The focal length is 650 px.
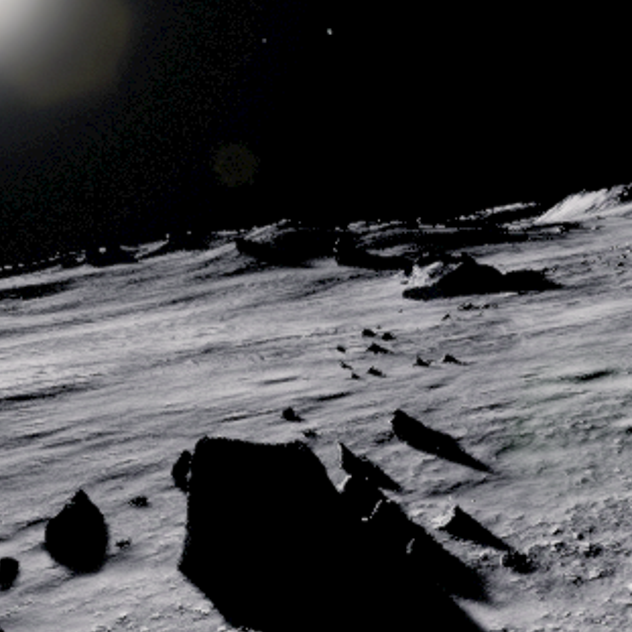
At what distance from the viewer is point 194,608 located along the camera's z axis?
6668mm

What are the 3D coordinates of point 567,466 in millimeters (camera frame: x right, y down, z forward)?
(3362, 1947, 9104)

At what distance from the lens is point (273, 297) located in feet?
175

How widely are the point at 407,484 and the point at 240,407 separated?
22.3ft

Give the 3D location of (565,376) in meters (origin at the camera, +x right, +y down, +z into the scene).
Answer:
(5.24, 1.20, 14.02)

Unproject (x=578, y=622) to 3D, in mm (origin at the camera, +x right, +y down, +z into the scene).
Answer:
(2096, 2406, 5643)

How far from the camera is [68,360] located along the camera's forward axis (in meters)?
28.6

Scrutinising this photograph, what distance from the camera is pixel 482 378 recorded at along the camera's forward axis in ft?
48.9

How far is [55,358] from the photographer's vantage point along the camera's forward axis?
29.9 meters

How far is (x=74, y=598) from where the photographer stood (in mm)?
7197

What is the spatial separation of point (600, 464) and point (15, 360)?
28.5m

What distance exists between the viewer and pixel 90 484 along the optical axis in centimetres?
1115

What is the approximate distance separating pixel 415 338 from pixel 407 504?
13925mm

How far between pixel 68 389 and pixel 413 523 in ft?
52.3

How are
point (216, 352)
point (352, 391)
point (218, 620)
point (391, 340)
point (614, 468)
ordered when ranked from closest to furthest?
point (218, 620), point (614, 468), point (352, 391), point (391, 340), point (216, 352)

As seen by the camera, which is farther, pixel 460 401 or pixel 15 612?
pixel 460 401

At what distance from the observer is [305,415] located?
1380 centimetres

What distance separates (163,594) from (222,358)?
16555 millimetres

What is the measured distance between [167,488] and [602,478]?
6.18 m

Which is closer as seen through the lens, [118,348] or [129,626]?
[129,626]

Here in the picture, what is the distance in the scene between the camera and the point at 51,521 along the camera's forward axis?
8.96 m

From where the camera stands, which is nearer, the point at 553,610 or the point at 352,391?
the point at 553,610

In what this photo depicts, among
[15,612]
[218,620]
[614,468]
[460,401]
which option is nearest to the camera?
[218,620]
